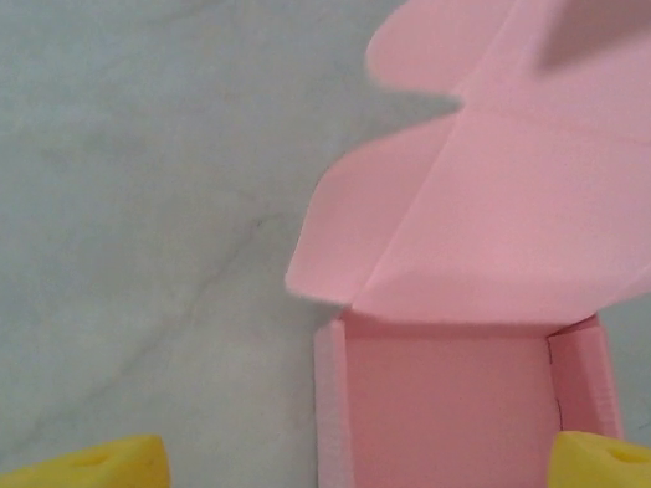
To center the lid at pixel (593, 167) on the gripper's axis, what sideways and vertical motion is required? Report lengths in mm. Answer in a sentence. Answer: In the gripper's frame, pointing the fingers straight at the lid at pixel (593, 167) calls for a shift of 82 millimeters to the right and 33 millimeters up.
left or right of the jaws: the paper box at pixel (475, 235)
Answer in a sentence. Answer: The paper box at pixel (475, 235) is positioned to the gripper's right.
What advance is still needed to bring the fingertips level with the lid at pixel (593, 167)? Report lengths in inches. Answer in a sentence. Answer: The forward distance from the fingertips along the gripper's axis to the lid at pixel (593, 167) is 3.8 inches.
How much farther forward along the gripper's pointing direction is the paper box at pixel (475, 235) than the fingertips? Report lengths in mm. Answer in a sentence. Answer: Depth-wise, along the approach, the paper box at pixel (475, 235) lies in front of the fingers by 104 millimeters.
